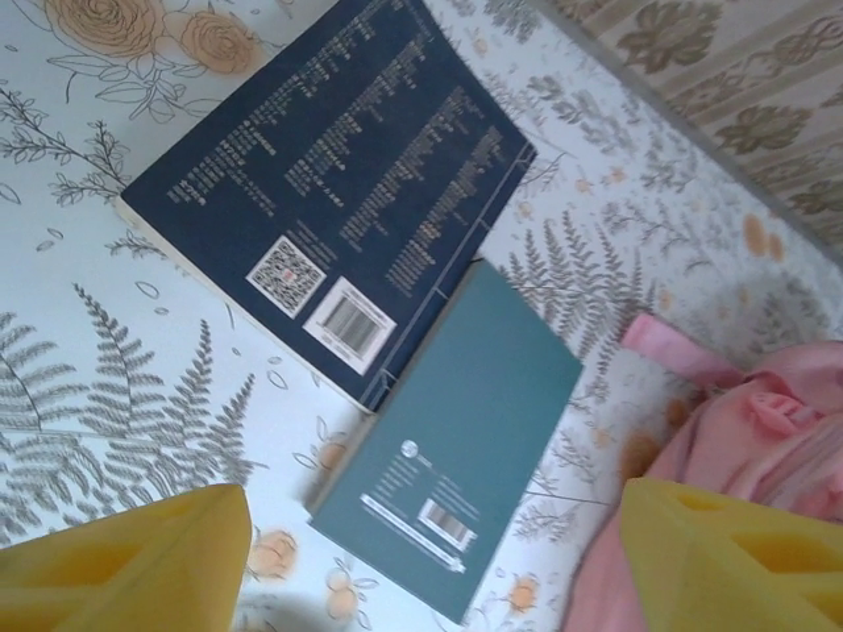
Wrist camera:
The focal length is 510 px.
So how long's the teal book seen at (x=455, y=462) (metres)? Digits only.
0.148
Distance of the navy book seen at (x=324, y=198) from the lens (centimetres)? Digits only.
22.2
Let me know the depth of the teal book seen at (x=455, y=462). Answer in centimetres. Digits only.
23.7
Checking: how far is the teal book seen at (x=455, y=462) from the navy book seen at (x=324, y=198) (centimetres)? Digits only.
13.3
